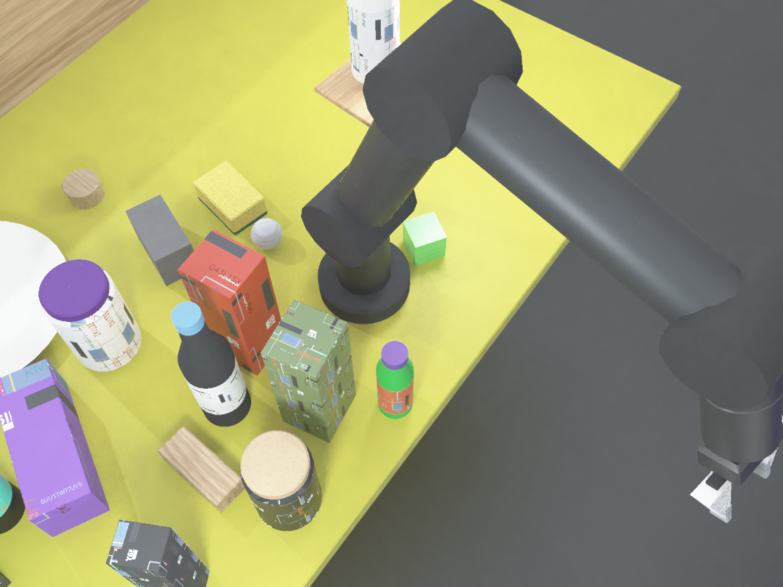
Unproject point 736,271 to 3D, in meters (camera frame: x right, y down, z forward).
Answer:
(0.278, -0.017, 0.675)

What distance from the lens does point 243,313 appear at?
3.082 feet

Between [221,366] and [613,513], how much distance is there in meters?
1.055

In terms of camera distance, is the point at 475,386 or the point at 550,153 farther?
the point at 475,386

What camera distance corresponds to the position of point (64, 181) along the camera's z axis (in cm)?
118.5

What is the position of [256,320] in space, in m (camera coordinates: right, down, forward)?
(-0.158, 0.032, 0.981)

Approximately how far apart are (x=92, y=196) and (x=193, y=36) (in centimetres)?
35.6

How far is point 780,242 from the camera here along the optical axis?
78.72 inches

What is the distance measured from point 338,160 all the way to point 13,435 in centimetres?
57.8

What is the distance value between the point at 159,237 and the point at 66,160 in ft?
0.863

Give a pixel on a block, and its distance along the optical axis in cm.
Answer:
(161,237), 109.6 cm

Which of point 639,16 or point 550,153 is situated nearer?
point 550,153

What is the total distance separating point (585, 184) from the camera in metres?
0.667

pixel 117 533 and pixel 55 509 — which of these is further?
pixel 55 509

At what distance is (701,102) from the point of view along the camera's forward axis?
2.227 m

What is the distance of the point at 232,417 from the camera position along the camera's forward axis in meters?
1.010

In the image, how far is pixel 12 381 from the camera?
0.983 metres

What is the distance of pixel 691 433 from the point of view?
5.774 feet
